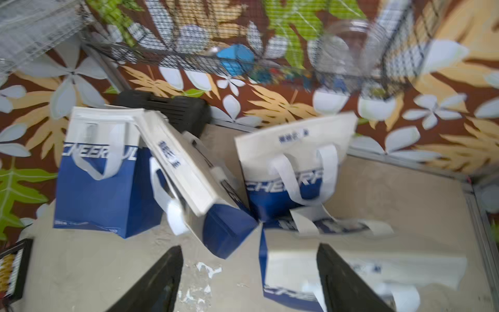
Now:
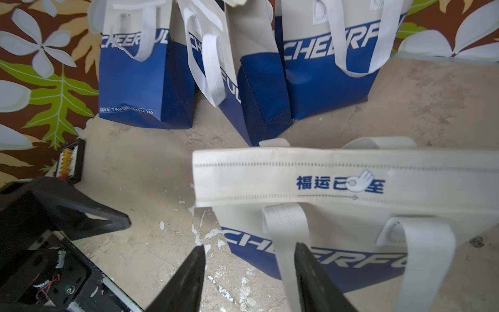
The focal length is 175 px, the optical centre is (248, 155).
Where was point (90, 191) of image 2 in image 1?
[34, 310]
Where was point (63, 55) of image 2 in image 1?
[15, 148]
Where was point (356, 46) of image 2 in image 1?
[307, 183]
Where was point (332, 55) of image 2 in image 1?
[287, 192]
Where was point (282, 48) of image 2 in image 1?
[245, 183]
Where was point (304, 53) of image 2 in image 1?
[264, 189]
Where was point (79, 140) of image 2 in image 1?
[25, 241]
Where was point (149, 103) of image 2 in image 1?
[113, 221]
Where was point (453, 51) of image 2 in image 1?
[385, 152]
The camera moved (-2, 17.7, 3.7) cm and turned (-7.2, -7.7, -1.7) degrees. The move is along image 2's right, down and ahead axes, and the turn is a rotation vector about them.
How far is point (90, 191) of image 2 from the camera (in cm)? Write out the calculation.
In image 1: (34, 310)
Lens distortion: small, but non-square pixels can throw off triangulation
Estimated depth ~ 46.5 cm
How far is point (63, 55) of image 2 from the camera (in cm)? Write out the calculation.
In image 1: (15, 148)
Lens distortion: small, but non-square pixels can throw off triangulation
Estimated depth ~ 52.5 cm
